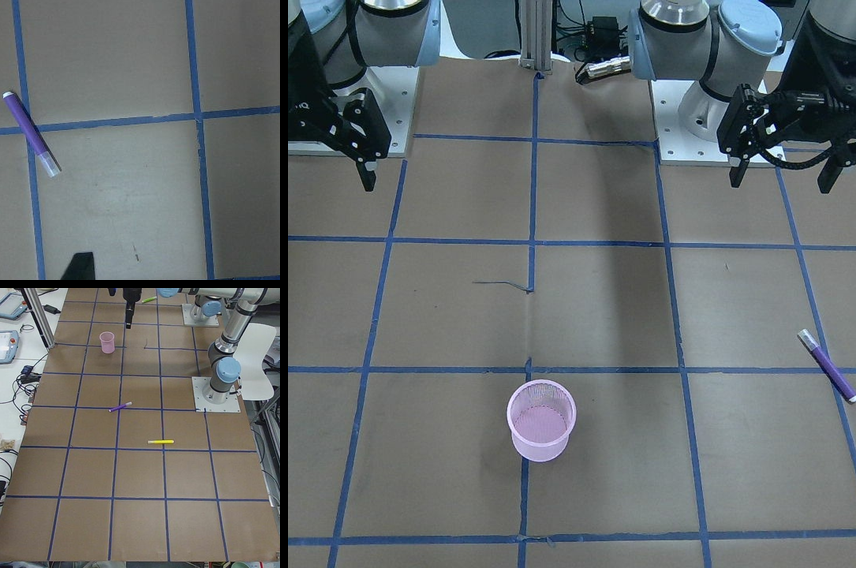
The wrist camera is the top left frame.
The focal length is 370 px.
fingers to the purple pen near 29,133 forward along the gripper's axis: 36 centimetres
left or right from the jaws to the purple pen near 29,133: left
